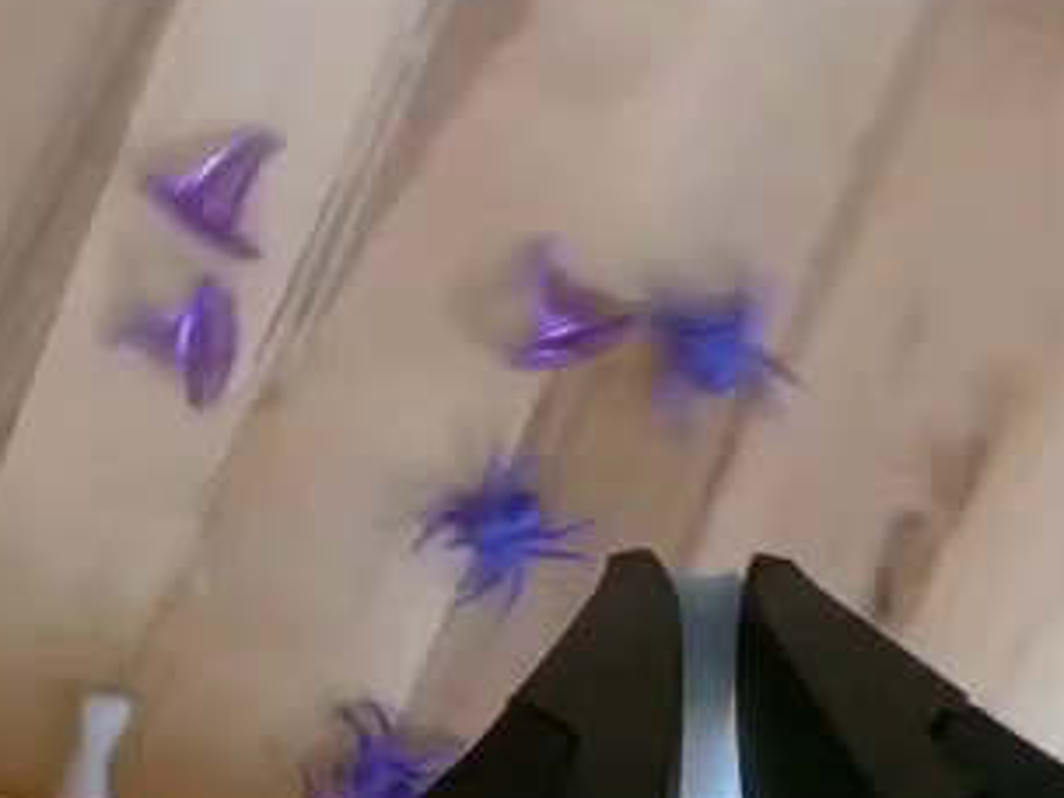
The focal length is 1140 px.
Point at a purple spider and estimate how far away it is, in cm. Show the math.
Pixel: (491, 516)
Edges: (465, 489), (527, 574)
Size in pixels = √((527 - 465)² + (574 - 489)²) = 105 px
Physical size ≈ 2.0 cm
Depth = focal length × physical size / size in pixels = 1140 × 2.0 / 105 = 21.7 cm
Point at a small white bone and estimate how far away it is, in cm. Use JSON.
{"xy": [110, 708], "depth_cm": 21.8}
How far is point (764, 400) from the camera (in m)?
0.220
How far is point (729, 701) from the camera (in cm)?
9.9
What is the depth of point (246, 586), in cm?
21.7
